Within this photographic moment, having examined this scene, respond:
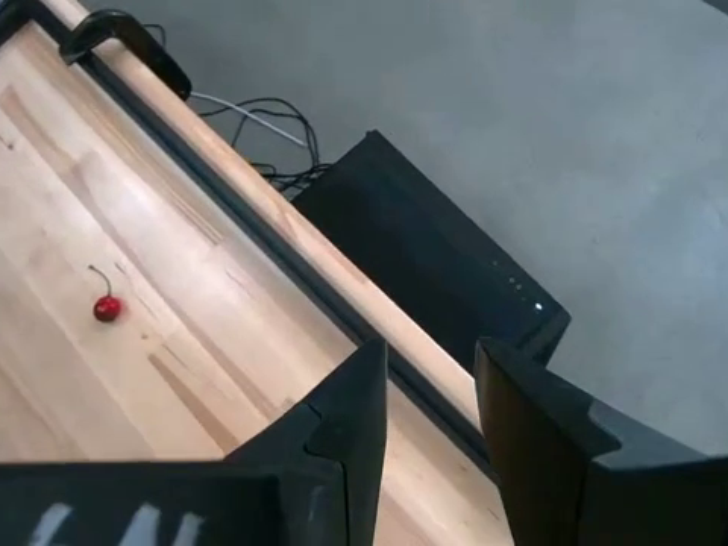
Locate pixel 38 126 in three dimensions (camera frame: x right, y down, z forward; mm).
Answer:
(-344, -155, 533)

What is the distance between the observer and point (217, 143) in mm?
483

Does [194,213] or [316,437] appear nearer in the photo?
[316,437]

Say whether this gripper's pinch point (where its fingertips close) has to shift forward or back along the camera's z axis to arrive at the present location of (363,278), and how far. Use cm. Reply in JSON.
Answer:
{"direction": "forward", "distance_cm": 31.4}

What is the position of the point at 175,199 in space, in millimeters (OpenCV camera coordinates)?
(-180, -71, 479)

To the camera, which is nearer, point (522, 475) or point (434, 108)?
point (522, 475)

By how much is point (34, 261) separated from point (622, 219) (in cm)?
126.0

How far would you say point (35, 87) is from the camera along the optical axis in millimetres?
548

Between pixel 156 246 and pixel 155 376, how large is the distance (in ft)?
0.396

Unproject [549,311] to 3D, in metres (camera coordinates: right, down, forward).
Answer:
(0.282, 0.059, 0.730)

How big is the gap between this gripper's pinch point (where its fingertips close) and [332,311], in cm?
31.3

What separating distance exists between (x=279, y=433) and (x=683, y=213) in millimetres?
1440

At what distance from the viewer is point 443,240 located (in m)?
0.789

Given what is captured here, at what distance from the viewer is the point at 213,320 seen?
44.0 cm

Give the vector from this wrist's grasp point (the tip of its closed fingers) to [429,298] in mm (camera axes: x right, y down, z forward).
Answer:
(88, 20, 662)

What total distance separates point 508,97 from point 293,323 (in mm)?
1224

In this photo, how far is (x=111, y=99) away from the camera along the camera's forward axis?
52.4cm

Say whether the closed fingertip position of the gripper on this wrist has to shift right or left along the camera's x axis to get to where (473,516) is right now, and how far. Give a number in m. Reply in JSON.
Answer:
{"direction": "right", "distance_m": 0.066}

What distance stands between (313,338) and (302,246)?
82 millimetres

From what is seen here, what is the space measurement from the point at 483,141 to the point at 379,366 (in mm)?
1392

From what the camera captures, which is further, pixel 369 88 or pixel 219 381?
pixel 369 88

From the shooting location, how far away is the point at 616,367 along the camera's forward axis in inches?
45.52

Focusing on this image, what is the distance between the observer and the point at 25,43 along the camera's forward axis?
0.567 m

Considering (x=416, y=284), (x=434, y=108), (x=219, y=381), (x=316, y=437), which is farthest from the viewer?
(x=434, y=108)

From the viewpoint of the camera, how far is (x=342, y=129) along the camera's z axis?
1.477 m

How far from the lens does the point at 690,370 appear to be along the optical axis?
1.122m

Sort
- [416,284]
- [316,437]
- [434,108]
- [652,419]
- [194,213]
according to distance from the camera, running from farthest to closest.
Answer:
[434,108] → [652,419] → [416,284] → [194,213] → [316,437]
